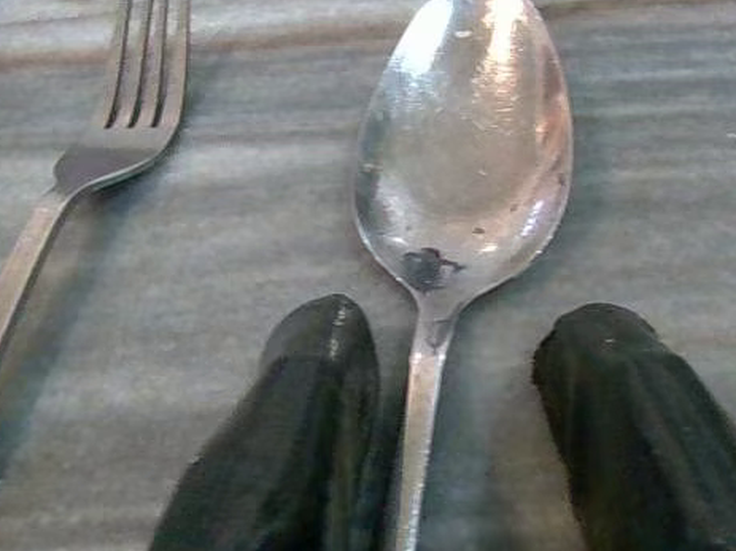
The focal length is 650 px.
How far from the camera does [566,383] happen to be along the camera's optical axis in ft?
0.282

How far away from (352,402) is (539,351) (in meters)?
0.036

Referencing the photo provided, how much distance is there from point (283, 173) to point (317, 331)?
0.060 metres

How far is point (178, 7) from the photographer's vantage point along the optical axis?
0.165 metres

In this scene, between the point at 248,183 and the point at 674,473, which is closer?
the point at 674,473

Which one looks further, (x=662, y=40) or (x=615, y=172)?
(x=662, y=40)

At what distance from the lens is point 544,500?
0.087 meters

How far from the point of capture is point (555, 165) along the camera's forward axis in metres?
0.121

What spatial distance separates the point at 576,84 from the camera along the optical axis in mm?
145

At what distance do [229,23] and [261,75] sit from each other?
0.097 feet

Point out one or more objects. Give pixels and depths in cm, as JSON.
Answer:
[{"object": "spoon", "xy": [460, 143], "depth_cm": 12.5}]

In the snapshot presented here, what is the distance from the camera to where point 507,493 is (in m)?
0.089

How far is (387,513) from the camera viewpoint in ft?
0.293

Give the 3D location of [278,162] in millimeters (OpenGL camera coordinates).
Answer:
(-19, 24, -140)

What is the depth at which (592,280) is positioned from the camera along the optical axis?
11.2cm

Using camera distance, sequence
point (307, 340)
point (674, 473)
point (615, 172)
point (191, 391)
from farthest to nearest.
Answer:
point (615, 172), point (191, 391), point (307, 340), point (674, 473)

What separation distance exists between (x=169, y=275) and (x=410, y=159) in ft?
0.169

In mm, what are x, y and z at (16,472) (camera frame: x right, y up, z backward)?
(-54, -30, -100)
